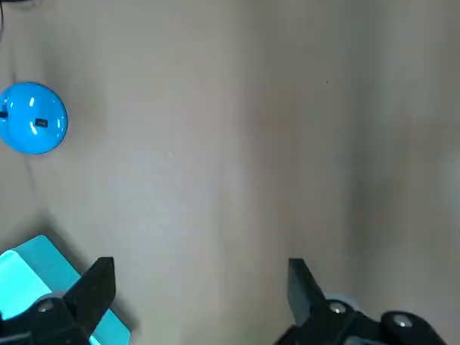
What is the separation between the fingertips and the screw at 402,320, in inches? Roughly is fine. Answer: 4 in
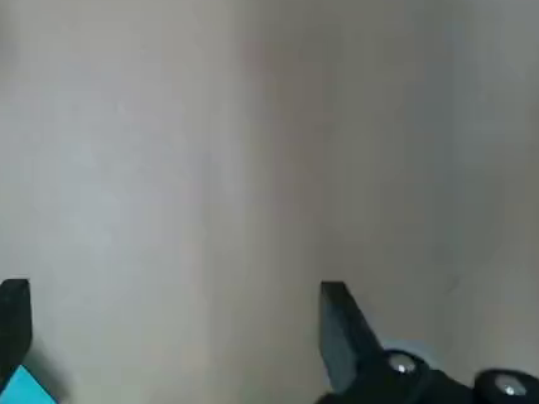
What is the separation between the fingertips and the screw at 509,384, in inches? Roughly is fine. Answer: 4 in
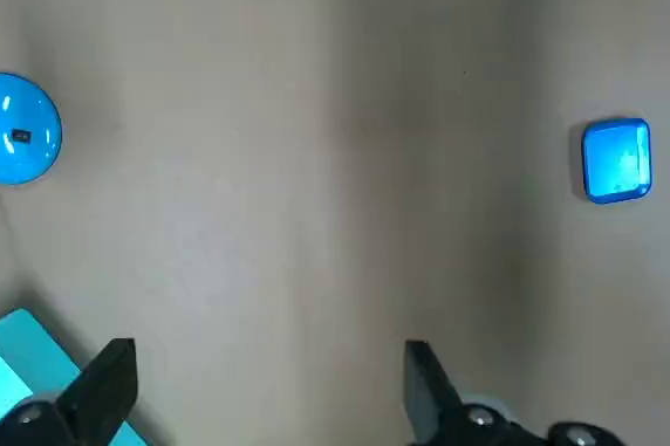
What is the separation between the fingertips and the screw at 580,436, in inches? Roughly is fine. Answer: 4 in
